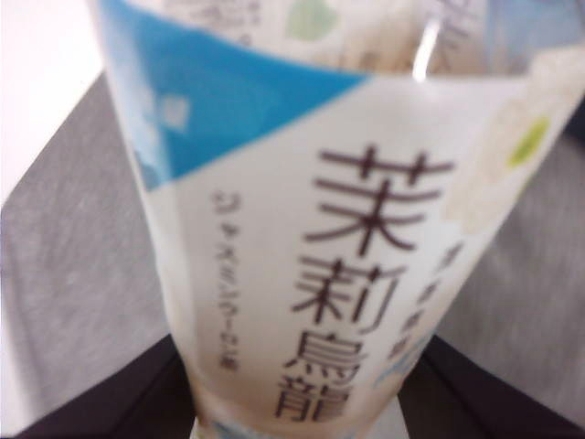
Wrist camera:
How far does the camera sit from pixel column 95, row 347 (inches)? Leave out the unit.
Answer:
12.2
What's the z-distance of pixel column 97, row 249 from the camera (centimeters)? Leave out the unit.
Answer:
33.7
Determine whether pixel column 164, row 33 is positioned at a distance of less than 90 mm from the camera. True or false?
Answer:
true
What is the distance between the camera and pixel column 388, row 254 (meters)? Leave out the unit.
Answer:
0.046
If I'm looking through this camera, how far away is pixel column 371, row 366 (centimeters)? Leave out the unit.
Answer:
5.7
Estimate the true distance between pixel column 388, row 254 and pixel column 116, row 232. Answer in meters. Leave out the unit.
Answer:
0.327
